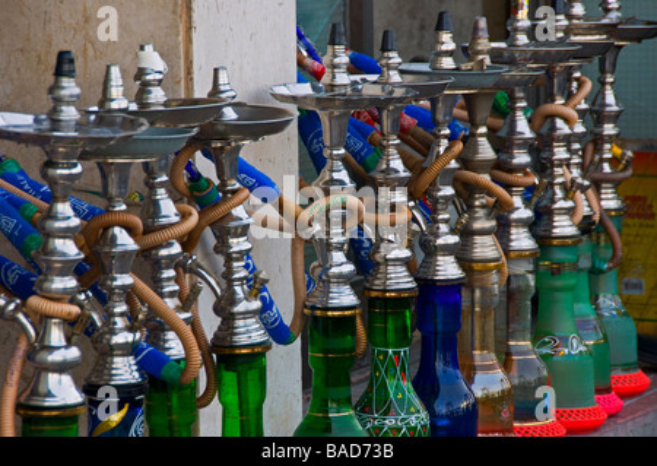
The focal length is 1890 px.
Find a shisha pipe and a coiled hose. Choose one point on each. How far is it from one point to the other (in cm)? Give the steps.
Shisha pipe: at (520, 241), depth ≈ 367.0 cm
Coiled hose: at (143, 288), depth ≈ 295.4 cm
Gap in the image plane ≈ 66.5 cm
Depth gap = 367.0 - 295.4 = 71.6 cm
Total distance = √(gap in the image plane² + depth gap²) = √(66.5² + 71.6²) = 97.7 cm
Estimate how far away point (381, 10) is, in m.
4.762
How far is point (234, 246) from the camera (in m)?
3.084
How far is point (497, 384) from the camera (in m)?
3.547
